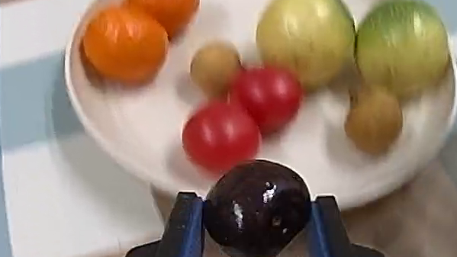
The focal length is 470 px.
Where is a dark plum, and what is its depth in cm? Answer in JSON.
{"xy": [259, 223], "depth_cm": 11.8}
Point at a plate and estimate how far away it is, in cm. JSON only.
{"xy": [131, 128], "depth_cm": 23.7}
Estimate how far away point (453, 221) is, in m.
0.215
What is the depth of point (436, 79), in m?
0.256
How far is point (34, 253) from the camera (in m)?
0.187
